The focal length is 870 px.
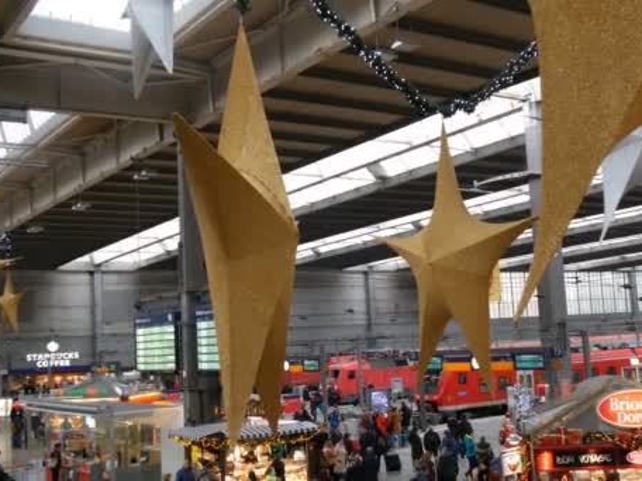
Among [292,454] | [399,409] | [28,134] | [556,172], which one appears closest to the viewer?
[556,172]

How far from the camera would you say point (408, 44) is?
13.7 metres

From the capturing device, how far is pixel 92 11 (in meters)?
15.3

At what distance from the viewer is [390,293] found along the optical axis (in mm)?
52040

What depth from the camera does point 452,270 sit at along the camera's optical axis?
912 centimetres

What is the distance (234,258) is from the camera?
534 centimetres

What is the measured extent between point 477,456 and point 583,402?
21.7 feet

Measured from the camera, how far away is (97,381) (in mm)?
22520

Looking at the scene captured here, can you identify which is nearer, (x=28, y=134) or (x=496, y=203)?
(x=28, y=134)

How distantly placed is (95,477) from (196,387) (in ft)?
9.29

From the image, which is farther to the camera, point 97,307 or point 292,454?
point 97,307

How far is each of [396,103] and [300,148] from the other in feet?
12.3

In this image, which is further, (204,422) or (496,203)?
(496,203)

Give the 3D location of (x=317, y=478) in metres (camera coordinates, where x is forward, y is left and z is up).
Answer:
(15.78, 0.06, -4.31)

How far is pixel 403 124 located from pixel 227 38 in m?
5.62

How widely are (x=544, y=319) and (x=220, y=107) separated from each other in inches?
346

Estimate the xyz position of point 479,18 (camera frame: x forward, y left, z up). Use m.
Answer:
(14.11, -2.57, 3.60)

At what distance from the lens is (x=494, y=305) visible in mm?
54751

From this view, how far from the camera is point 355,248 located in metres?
41.8

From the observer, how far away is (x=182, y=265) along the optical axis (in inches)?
767

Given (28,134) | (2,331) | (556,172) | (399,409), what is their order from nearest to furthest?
(556,172) → (28,134) → (399,409) → (2,331)

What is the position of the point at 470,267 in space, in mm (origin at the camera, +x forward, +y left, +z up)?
(9121, -1571, -288)

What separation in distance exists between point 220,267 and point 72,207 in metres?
24.1
